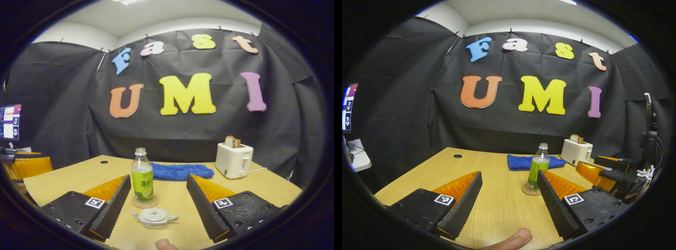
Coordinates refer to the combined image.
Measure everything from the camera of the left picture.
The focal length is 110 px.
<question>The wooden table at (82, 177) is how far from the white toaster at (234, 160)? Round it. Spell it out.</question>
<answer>seventy-two centimetres</answer>
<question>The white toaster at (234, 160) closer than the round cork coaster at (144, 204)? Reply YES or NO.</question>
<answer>NO</answer>
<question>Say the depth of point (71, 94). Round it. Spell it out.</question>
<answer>seventy-five centimetres</answer>
